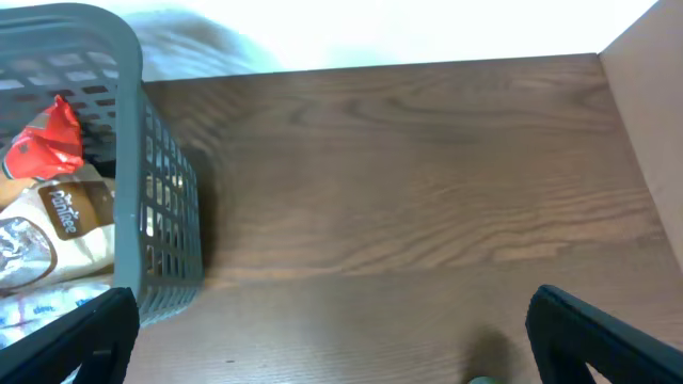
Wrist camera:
(1) What's the depth to point (202, 225)?
(A) 52 cm (B) 157 cm (C) 91 cm
Solution: A
(2) Answer this for the image: point (208, 303) closer to the camera than the basket near (160, 213)?
(A) No (B) Yes
Solution: A
(3) Depth to point (298, 367), please.
(A) 94 cm (B) 23 cm (C) 47 cm
Solution: C
